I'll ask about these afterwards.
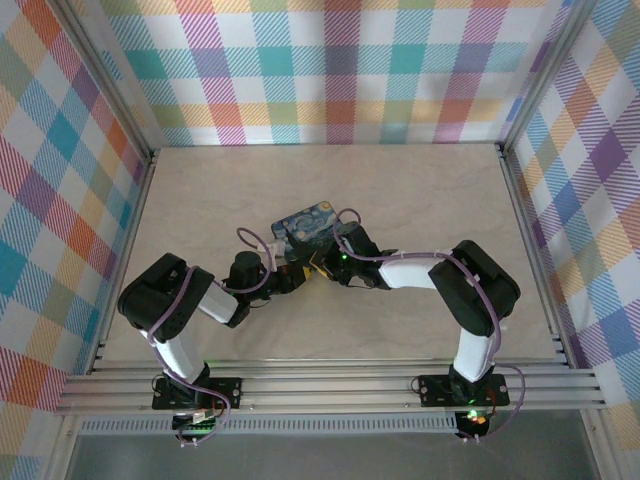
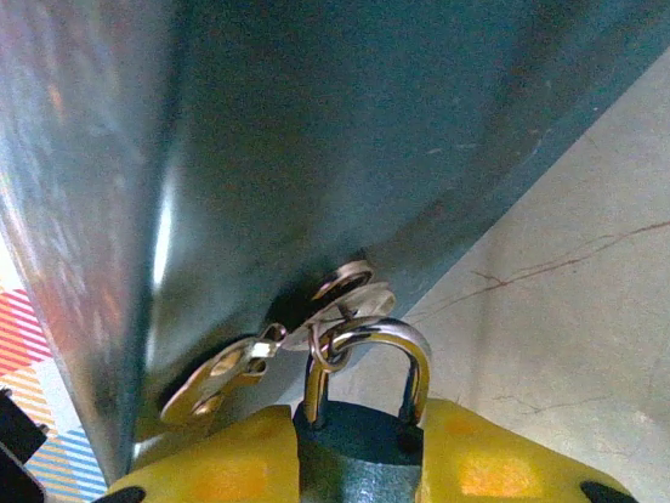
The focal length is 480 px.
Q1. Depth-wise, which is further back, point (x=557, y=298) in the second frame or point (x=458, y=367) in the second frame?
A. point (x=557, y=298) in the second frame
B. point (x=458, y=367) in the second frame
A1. B

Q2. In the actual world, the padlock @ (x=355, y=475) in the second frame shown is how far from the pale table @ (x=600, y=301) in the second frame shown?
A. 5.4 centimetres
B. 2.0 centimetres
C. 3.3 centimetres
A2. A

